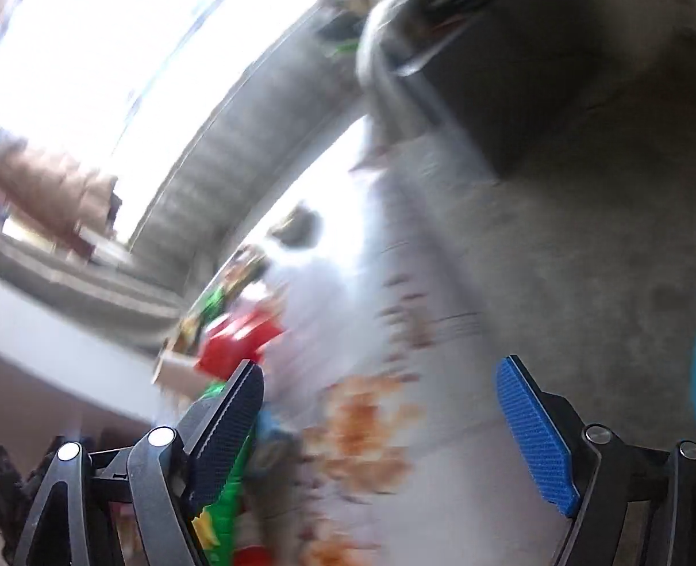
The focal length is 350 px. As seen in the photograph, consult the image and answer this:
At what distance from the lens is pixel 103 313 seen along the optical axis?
3.922 ft

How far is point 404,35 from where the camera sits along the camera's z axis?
671mm

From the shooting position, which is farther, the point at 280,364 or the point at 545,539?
the point at 280,364

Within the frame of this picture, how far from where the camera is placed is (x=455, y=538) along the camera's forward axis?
0.589 feet

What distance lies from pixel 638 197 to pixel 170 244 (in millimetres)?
2490

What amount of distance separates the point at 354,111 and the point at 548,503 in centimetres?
197.0

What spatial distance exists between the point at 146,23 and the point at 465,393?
2276 millimetres

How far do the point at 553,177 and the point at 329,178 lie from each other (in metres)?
0.602

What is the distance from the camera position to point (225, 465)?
3.38 inches

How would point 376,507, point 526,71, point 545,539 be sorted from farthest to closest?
point 526,71 > point 376,507 > point 545,539

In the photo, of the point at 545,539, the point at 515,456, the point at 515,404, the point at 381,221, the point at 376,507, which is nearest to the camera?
the point at 515,404

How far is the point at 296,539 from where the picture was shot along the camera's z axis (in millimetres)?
267

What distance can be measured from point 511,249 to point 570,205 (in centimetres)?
18.5

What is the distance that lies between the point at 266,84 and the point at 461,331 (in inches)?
77.83

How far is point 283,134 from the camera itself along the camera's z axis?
78.18 inches

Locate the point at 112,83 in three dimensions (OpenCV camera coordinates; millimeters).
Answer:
(-1438, -1149, 1484)

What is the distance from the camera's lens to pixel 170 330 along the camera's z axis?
55.57 inches

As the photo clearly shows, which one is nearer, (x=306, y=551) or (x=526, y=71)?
(x=306, y=551)

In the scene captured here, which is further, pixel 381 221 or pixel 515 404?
pixel 381 221

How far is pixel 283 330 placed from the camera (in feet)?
1.387

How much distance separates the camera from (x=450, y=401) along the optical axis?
0.235 meters

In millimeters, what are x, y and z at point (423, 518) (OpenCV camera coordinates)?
(49, 166, 202)

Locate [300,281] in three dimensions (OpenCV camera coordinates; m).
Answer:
(-0.059, -0.002, 0.436)
